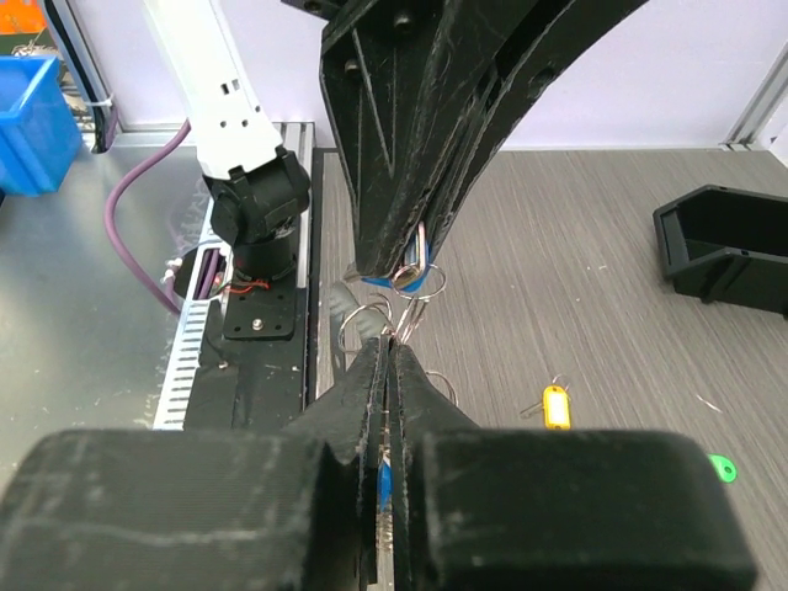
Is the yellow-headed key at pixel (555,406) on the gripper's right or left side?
right
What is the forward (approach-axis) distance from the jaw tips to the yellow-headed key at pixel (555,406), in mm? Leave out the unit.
123
